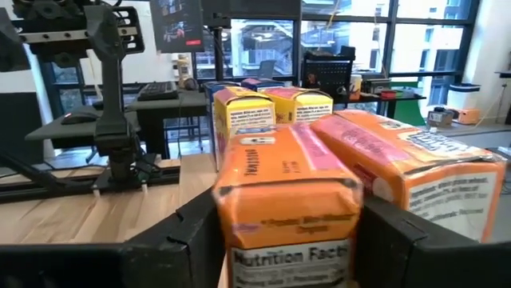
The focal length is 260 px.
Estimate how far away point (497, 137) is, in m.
3.372
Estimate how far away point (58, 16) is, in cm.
29.3
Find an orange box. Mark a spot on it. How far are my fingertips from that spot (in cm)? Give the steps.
Where the fingertips would meet: pixel (285, 188), depth ≈ 10.9 cm
Orange box: pixel (288, 190), depth ≈ 7.1 cm
Ahead = object depth − fingertip depth = 7.1 − 10.9 = -3.8 cm
Right of the fingertips ≈ -0.3 cm
Down from the fingertips ≈ -0.6 cm
Total distance = √(ahead² + right² + down²) = √((-3.8)² + (-0.3)² + (-0.6)²) = 3.9 cm
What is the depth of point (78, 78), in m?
2.933
